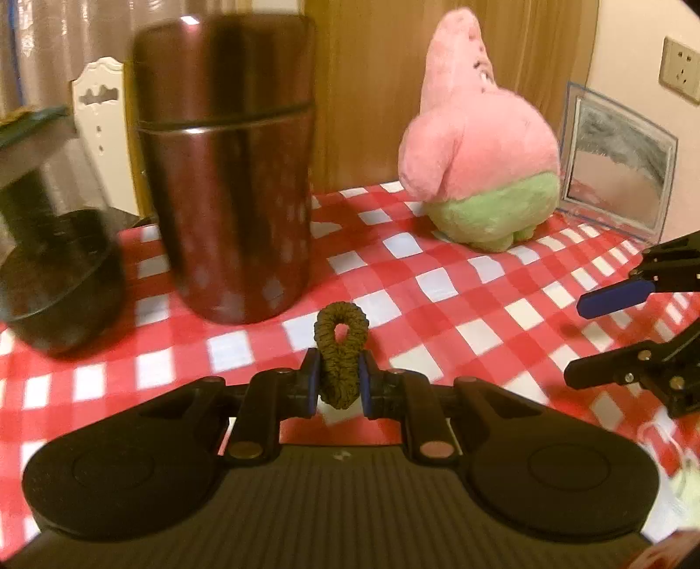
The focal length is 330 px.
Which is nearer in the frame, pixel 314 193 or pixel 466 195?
pixel 466 195

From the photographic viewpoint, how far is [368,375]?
108mm

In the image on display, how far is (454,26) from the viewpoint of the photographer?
239 millimetres

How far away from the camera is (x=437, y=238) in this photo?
291 mm

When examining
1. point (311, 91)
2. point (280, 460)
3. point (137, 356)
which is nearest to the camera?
point (280, 460)

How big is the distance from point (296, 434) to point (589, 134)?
44.3 centimetres

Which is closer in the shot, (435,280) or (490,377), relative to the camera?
(490,377)

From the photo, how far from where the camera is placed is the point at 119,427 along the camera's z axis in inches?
2.29

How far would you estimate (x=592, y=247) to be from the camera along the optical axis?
0.992 feet

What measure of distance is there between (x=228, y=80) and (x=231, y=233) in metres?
0.084

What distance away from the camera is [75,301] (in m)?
0.159

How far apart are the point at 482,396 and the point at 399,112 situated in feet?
1.038

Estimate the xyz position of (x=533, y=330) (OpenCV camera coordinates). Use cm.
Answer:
(14.7, 4.1, 21.6)

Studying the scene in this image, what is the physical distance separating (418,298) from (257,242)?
0.124m

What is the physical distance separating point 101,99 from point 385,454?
2.770 ft

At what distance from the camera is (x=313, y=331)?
0.709 ft

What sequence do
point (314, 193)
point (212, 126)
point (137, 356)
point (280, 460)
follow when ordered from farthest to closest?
1. point (314, 193)
2. point (137, 356)
3. point (212, 126)
4. point (280, 460)

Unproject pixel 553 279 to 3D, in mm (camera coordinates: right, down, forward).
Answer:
(198, 3, 258)

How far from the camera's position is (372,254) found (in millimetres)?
273

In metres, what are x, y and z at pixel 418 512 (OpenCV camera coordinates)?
(0.013, 0.041, 0.045)

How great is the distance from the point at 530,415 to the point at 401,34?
33.7 cm

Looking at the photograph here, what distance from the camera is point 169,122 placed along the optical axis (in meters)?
0.129
